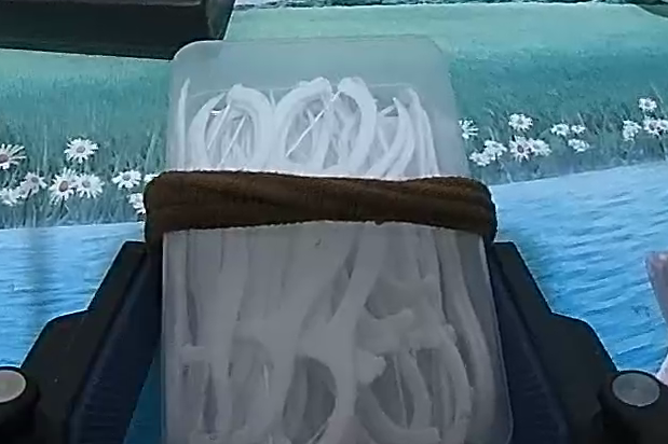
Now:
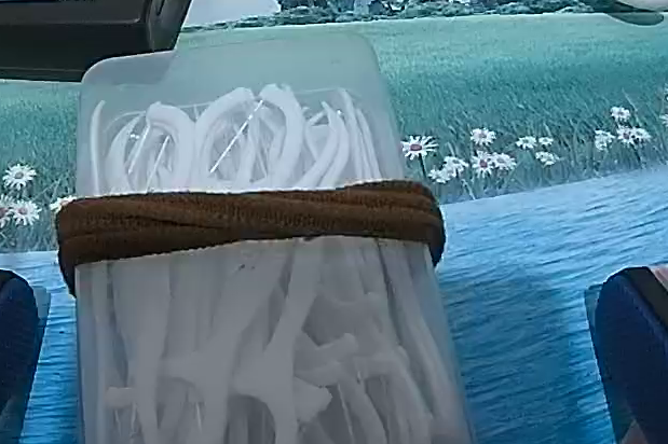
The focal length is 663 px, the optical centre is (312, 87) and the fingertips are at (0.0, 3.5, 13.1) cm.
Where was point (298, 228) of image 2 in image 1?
[373, 214]
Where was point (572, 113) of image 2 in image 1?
[602, 102]
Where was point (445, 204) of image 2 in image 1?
[491, 192]
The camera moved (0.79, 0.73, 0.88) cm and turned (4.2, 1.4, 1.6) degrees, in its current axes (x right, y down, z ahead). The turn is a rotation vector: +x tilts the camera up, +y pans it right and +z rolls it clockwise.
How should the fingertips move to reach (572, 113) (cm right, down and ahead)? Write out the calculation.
Match in image 1: (602, 102)
Lens distortion: large, but it has little effect on this depth
Without the rotation = (602, 102) rotated by (-4.2, -1.4, -1.6) degrees = (585, 143)
Parallax in y = 143 - 113 = 30 px
Pixels from centre = 143 - 87 = 56 px
Depth = (focal length * move down - pixels from centre * move ahead) / parallax = (663 * 0.73 - 56 * 0.88) / 30 = (483.99 - 49.28) / 30 = 434.71 / 30 = 14.5 cm
Right of the camera ≈ 6.0 cm
Down from the camera ≈ 0.6 cm
Offset = (right, down, depth) - fingertips = (6.0, 0.6, 14.5) - (0.0, 3.5, 13.1) = (6.0, -2.9, 1.4) cm
Would the fingertips close on that exact spot? no
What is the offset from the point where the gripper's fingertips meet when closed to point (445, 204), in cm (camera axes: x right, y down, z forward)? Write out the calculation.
Match in image 1: (491, 192)
Lens distortion: too large to triangulate
Estimated depth ≈ 13.3 cm
Right of the camera = (x - centre x) * depth / focal length = (445 - 312) * 13.3 / 663 = 2.7 cm
Down from the camera = (y - centre y) * depth / focal length = (204 - 87) * 13.3 / 663 = 2.3 cm
Offset = (right, down, depth) - fingertips = (2.7, 2.3, 13.3) - (0.0, 3.5, 13.1) = (2.7, -1.2, 0.2) cm
Would the fingertips close on that exact spot? maybe
